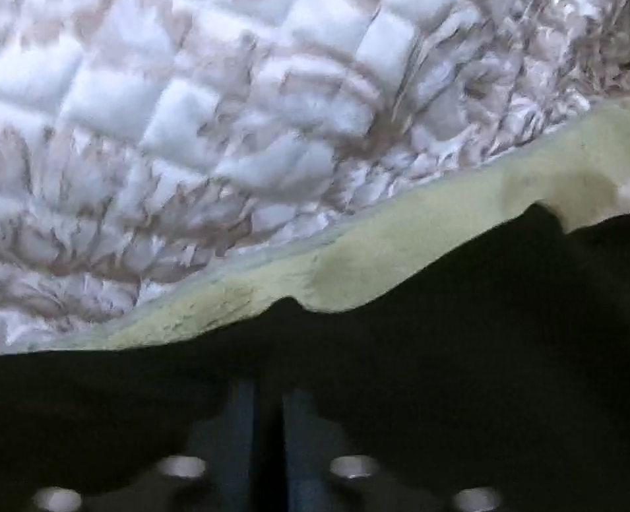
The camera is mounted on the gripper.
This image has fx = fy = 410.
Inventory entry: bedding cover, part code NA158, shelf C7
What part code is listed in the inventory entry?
NA158
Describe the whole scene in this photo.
A shiny, quilted fabric in pale white and pinkish brown fills the upper part of the view, gathered into wrinkles. A yellowish-green strip runs diagonally below it, next to a large black area. Parts of a dark gripper show at the bottom edge.
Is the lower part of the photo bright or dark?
The lower part is very dark, with little detail visible.
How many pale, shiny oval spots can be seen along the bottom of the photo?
There are four pale oval spots.
Looking at this photo, is the spot at pixel (x=398, y=138) or the spot at pixel (x=179, y=198) farther from where the picture was taken? Use a full sentence.
When the spot at pixel (x=398, y=138) and the spot at pixel (x=179, y=198) are compared by camera distance, the farther is the spot at pixel (x=398, y=138).
The spot at pixel (x=411, y=99) and the point at pixel (x=404, y=251): which one is nearer to the camera? Use a full sentence.
Of the spot at pixel (x=411, y=99) and the point at pixel (x=404, y=251), the camera is closer to the point at pixel (x=404, y=251).
Verify: the spot at pixel (x=292, y=34) has smaller depth from the camera than the quilt at pixel (x=139, y=60). Answer yes or no.
no
